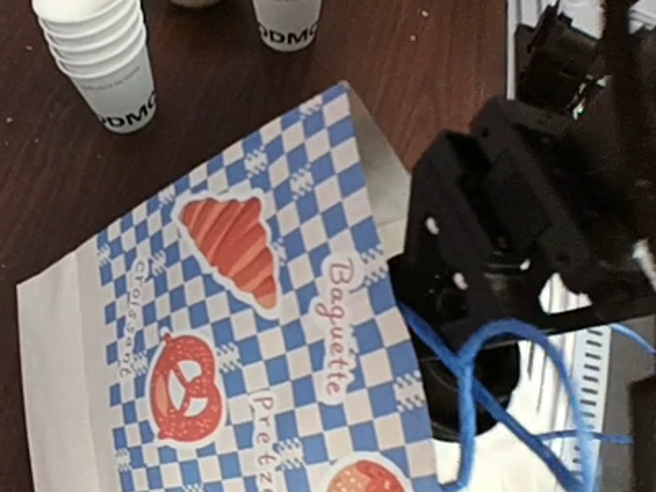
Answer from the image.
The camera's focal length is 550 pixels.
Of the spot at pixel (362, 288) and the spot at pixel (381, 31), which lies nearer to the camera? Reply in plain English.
The spot at pixel (362, 288) sits closer.
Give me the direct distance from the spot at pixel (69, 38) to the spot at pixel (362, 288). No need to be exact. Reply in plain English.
Roughly 0.34 m in a straight line.
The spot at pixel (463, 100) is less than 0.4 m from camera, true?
no
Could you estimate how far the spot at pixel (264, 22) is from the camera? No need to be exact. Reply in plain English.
The spot at pixel (264, 22) sits about 0.56 m away.
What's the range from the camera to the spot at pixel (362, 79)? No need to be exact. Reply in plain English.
The spot at pixel (362, 79) sits about 0.58 m away.
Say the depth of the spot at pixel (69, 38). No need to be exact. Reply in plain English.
0.39 m.
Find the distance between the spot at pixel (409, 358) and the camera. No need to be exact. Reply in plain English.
I'd say 0.19 m.
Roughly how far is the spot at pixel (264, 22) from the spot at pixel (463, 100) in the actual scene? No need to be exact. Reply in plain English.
Straight line: 0.23 m.
